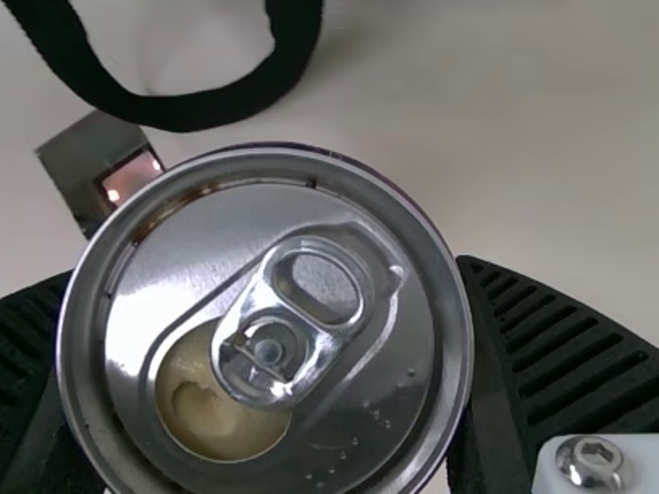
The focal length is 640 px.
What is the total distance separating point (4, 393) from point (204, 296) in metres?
0.029

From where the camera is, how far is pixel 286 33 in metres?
0.350

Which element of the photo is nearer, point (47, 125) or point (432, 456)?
point (432, 456)

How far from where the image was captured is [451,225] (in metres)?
0.334

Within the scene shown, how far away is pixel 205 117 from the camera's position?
14.32 inches

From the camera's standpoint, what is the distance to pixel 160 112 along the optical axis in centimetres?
36.8

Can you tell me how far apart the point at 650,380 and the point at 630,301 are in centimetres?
26.0

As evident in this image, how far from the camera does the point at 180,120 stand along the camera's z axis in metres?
0.365

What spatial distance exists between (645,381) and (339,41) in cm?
31.9

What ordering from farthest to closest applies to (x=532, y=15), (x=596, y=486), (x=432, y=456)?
1. (x=532, y=15)
2. (x=432, y=456)
3. (x=596, y=486)

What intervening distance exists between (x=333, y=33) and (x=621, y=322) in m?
0.222

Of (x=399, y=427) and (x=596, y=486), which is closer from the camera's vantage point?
(x=596, y=486)

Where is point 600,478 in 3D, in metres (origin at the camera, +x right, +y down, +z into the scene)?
(0.027, 0.023, 0.064)

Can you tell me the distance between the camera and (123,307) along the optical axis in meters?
0.087

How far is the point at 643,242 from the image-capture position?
321 millimetres

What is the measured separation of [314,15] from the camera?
33.5cm

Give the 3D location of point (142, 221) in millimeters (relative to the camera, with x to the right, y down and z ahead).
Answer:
(-26, -4, 88)

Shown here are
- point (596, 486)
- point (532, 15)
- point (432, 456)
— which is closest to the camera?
point (596, 486)

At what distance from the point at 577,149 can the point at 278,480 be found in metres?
0.298

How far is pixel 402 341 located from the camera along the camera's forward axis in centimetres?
8.7

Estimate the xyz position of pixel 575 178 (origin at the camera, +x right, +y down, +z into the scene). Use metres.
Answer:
(0.130, -0.036, 0.333)

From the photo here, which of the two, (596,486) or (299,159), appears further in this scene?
(299,159)
